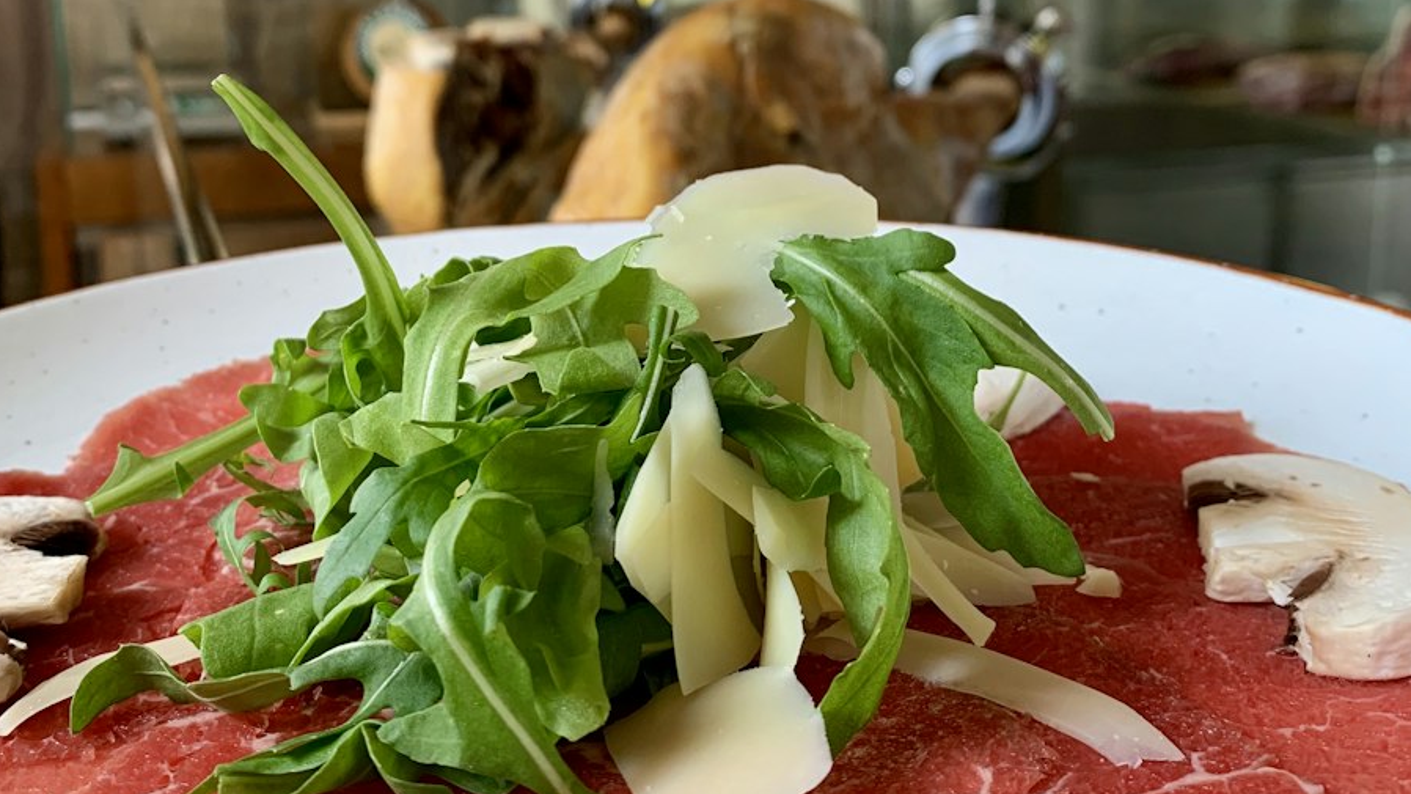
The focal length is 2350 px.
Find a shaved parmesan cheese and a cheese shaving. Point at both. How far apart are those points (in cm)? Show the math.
Shaved parmesan cheese: at (1026, 692), depth ≈ 23.7 cm
Cheese shaving: at (77, 678), depth ≈ 24.5 cm
Offset in the image plane ≈ 9.7 cm
Depth offset = 24.5 - 23.7 = 0.8 cm
Distance = √(offset in the image plane² + depth offset²) = √(9.7² + 0.8²) = 9.7 cm
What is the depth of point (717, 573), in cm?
23.7
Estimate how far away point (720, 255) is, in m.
0.25
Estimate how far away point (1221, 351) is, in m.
0.35
